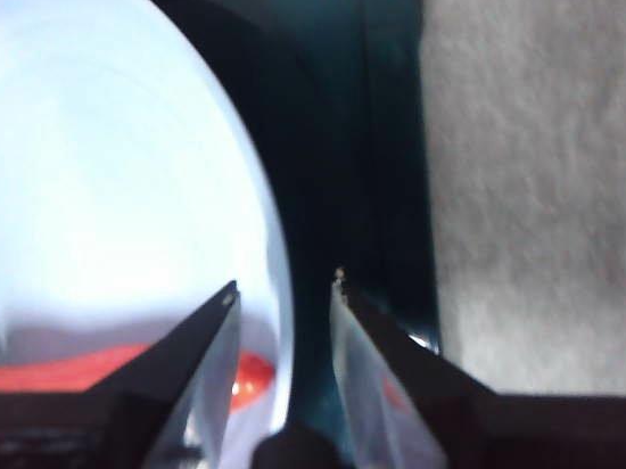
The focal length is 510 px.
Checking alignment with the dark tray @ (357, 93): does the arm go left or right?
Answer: right
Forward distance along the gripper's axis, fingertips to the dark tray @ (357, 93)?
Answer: 3.0 centimeters
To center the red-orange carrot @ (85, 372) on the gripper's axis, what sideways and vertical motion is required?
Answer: left 6.1 centimeters, down 3.4 centimeters
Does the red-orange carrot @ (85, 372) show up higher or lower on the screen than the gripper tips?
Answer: lower
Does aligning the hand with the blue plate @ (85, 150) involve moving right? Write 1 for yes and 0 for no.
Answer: 0
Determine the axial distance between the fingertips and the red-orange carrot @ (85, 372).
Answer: 2.1 centimeters
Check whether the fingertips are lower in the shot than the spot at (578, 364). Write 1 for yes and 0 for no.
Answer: 0
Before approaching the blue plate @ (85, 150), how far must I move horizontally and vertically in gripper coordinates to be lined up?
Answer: left 6.9 centimeters, up 2.3 centimeters
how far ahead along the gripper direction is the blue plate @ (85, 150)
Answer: 6.4 centimeters
